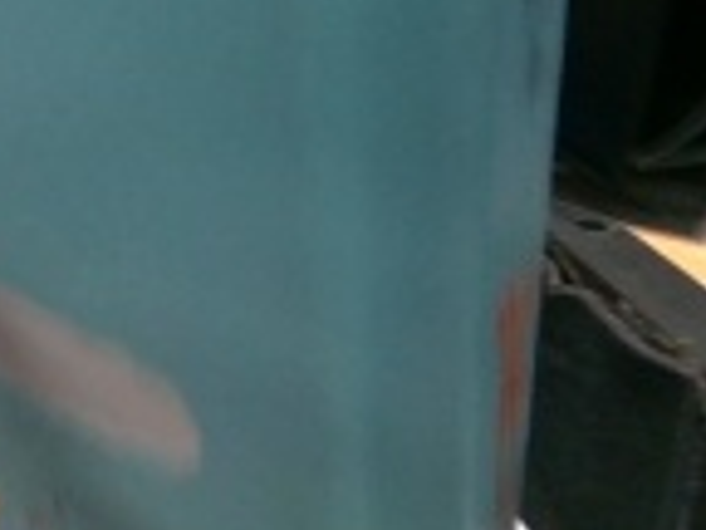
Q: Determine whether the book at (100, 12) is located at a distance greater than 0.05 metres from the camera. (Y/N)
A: Y.
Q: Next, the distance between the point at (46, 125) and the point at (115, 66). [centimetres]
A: 1.0 centimetres.
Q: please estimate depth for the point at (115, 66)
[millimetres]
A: 67 millimetres.
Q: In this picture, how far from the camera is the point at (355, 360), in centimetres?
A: 6.9 centimetres.
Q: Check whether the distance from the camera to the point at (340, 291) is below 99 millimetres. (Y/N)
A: Y.
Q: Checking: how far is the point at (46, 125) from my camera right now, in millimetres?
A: 74 millimetres.
